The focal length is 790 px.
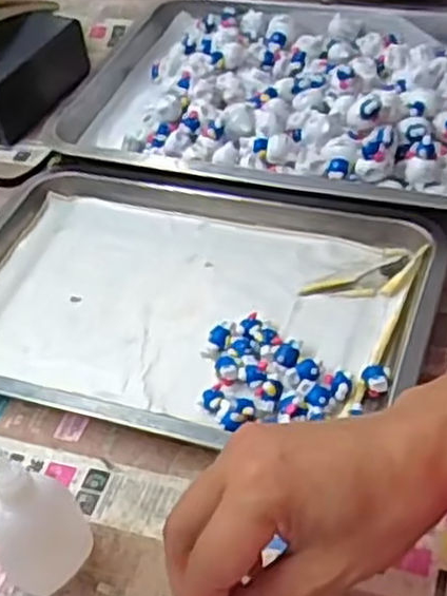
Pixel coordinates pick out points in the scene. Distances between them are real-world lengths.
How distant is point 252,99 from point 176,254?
166 mm

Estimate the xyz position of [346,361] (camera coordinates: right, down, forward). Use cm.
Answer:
(7.2, 3.8, 46.2)

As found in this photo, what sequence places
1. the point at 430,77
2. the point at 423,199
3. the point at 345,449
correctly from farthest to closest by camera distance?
the point at 430,77, the point at 423,199, the point at 345,449

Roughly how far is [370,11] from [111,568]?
51.1cm

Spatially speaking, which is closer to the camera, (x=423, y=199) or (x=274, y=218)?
(x=423, y=199)

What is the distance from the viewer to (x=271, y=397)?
44.3cm

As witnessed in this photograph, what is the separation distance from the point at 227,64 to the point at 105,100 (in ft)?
0.35

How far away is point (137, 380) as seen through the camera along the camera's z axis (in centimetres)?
47.6

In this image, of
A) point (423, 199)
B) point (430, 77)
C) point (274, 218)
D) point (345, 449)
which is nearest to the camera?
point (345, 449)

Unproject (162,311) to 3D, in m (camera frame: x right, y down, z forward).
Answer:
(-0.040, 0.010, 0.516)

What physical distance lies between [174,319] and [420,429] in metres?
0.23

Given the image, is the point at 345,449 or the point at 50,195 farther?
the point at 50,195

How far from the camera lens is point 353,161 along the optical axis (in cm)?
55.1

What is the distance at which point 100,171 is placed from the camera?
1.956ft

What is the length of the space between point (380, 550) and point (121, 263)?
0.32 m

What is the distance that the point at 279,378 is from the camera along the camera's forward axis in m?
0.46

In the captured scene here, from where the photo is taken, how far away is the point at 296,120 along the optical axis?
611 mm

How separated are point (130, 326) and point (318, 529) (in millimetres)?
248

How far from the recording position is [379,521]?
0.29 m

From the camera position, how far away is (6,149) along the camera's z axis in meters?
0.67

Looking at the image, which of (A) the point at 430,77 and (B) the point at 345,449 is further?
(A) the point at 430,77

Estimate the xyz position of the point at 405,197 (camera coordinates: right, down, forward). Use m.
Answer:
(0.116, -0.063, 0.513)

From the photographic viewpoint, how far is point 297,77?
658 mm
